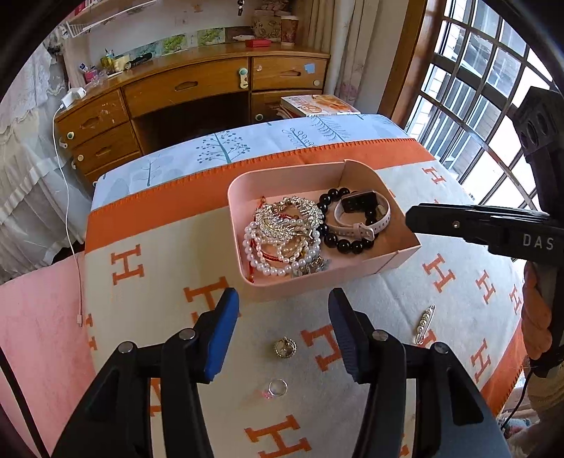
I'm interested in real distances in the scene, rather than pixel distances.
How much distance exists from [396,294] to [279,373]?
0.486ft

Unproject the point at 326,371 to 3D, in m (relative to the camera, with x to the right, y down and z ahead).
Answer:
(0.042, 0.120, 0.168)

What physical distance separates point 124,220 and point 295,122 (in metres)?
0.345

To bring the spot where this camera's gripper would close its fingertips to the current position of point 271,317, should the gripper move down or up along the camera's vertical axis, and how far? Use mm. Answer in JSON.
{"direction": "down", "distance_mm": 39}

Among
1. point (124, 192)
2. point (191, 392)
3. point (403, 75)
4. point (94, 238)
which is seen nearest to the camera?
point (191, 392)

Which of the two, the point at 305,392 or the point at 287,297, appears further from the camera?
the point at 287,297

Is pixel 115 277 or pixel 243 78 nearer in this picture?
pixel 115 277

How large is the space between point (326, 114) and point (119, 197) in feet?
2.076

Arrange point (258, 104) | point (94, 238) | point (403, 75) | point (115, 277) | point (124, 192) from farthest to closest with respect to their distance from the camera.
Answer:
point (258, 104) > point (403, 75) > point (124, 192) > point (94, 238) > point (115, 277)

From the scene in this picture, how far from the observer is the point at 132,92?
0.515 metres

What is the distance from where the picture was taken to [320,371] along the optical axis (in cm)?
16.7

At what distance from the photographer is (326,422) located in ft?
0.458

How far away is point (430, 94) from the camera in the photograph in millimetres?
557

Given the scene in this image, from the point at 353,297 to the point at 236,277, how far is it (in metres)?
0.120

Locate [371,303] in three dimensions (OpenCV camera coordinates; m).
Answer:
(0.094, 0.066, 0.204)

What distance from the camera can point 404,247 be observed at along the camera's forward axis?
0.209 meters

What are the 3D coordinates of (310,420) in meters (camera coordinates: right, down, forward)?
(0.027, 0.162, 0.141)

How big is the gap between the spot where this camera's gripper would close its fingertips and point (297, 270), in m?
0.078

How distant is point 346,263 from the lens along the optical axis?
0.731 ft

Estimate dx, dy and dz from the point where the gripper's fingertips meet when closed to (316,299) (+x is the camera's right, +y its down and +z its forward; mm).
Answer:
(35, 24, 74)

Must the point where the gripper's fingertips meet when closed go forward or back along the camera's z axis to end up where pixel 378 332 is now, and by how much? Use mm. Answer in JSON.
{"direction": "back", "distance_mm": 54}

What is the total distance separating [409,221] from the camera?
0.134 meters

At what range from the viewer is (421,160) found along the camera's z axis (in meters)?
0.356

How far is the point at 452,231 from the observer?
0.352 ft

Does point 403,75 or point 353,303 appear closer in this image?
point 353,303

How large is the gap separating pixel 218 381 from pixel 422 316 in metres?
0.221

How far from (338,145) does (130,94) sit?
0.776m
